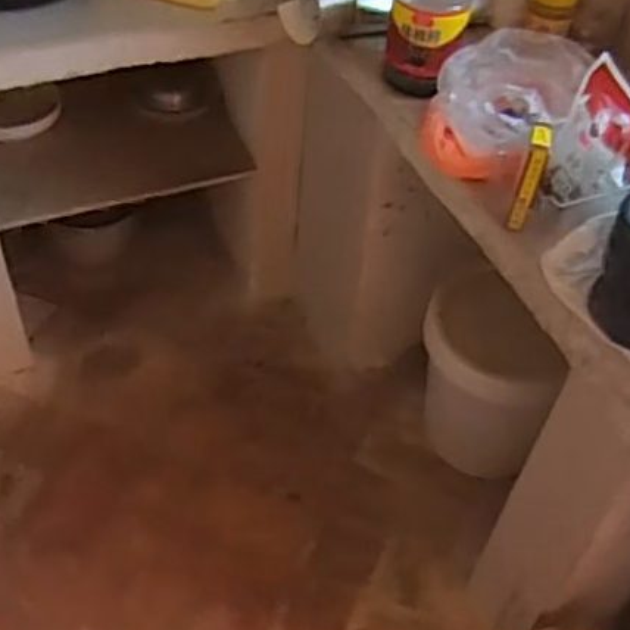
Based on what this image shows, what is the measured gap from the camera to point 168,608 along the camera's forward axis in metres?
1.39

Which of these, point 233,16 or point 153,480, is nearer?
point 233,16

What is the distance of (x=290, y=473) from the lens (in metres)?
1.54

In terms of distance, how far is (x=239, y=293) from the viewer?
1800 millimetres

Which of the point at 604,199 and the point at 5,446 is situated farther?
the point at 5,446

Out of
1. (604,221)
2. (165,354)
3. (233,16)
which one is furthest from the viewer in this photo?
(165,354)

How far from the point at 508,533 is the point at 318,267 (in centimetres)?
73.3

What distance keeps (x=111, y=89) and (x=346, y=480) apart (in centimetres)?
86.5

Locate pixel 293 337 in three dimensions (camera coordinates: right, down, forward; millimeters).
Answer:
(-43, 47, 1761)

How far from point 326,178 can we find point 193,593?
30.68 inches

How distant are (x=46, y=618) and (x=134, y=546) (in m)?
0.17

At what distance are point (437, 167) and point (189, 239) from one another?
2.733ft

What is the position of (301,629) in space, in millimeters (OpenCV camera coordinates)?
(-22, 509, 1394)

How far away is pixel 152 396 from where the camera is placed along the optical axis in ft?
5.42

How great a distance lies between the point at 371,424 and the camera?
1.63 metres

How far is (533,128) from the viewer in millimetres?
1001

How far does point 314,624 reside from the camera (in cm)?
139.8

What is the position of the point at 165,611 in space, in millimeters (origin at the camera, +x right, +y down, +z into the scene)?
(-237, 473, 1386)

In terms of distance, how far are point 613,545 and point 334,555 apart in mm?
536

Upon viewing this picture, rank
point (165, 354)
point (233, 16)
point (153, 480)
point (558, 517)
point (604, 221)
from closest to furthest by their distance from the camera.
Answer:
point (604, 221) < point (558, 517) < point (233, 16) < point (153, 480) < point (165, 354)

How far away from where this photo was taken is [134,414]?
64.35 inches

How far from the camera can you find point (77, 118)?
166.6 centimetres

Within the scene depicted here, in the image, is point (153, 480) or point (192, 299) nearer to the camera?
point (153, 480)
